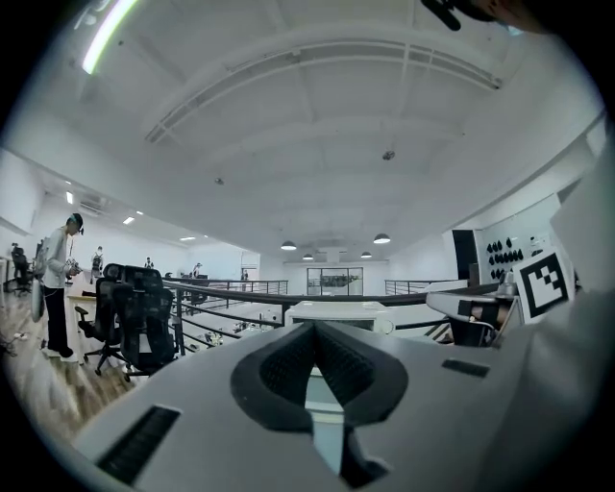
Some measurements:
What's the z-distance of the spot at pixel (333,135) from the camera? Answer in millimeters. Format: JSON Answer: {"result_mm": 2075}
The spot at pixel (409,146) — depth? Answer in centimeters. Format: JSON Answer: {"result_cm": 205.5}
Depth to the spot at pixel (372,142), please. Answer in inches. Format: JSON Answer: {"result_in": 84.0}
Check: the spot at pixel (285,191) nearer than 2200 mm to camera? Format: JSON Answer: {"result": false}
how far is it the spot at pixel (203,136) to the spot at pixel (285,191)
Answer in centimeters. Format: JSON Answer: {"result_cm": 217.7}
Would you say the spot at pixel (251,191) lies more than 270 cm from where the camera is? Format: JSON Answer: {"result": true}
